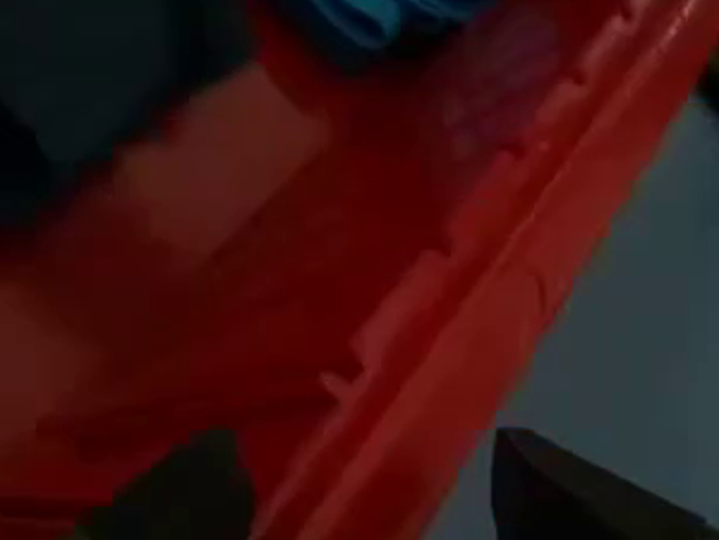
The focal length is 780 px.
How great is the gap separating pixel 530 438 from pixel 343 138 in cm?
26.4

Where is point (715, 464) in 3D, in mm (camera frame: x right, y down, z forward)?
(196, 108, 432)

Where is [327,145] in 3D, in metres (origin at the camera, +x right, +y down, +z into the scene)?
(-0.015, -0.055, 0.354)

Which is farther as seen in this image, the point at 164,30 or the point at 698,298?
the point at 698,298

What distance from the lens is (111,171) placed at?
0.301 m

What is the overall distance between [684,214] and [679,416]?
13.7cm

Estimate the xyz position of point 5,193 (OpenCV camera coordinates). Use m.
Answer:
(-0.123, -0.027, 0.264)

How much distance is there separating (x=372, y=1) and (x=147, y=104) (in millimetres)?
121

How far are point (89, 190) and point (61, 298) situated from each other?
0.045 meters

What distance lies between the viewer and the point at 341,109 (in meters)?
0.368

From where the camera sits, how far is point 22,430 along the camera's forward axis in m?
0.254

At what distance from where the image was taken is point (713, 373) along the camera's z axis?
459 mm

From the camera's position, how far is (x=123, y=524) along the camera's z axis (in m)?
0.071

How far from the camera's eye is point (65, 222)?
28.5cm

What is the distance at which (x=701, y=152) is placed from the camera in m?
0.536

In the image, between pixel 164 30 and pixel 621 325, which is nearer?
pixel 164 30

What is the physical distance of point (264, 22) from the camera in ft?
1.186

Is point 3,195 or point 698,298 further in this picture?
point 698,298

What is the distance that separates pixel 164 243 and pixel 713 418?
1.066 feet

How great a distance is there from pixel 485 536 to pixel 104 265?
20.1 cm

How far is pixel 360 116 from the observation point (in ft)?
1.190
